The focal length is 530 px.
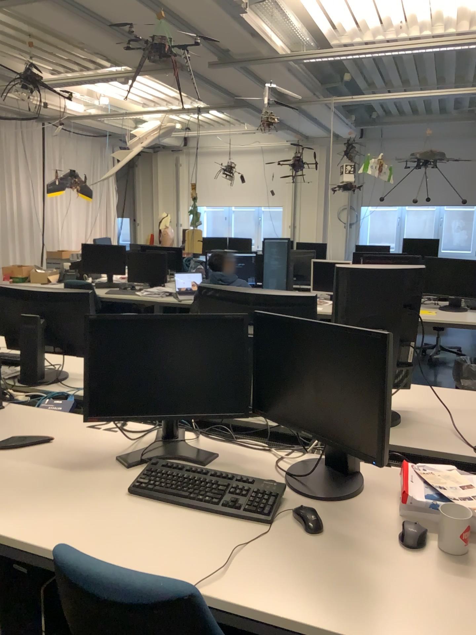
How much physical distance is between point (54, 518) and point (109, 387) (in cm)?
46

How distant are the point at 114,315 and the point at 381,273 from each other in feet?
3.47

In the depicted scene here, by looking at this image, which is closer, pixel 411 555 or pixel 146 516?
pixel 411 555

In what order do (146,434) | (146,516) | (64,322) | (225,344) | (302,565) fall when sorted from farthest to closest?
(64,322) > (146,434) > (225,344) > (146,516) > (302,565)

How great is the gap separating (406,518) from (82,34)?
144 inches

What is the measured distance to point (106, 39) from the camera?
3.76 meters

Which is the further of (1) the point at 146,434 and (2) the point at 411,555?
(1) the point at 146,434

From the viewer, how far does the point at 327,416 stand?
1564 mm

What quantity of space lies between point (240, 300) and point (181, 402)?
2.13 ft

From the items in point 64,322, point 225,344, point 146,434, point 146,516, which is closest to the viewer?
point 146,516

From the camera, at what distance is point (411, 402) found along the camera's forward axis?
2.41 metres

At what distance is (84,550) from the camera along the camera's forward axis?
1.32 metres

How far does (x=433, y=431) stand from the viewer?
2.09m

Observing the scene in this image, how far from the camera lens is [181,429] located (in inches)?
82.6

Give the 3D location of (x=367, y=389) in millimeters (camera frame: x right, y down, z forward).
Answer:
(353, 214, 1439)

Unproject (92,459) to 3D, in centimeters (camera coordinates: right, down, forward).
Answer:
(-50, 51, 182)

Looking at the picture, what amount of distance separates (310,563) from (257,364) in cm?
68

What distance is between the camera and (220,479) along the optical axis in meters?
1.63

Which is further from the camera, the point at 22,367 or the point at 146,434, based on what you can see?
the point at 22,367

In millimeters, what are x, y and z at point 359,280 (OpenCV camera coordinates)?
(497, -123, 2150)

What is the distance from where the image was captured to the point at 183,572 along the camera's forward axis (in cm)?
125

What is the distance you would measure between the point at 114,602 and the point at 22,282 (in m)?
2.15

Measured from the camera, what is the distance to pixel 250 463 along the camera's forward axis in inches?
70.4
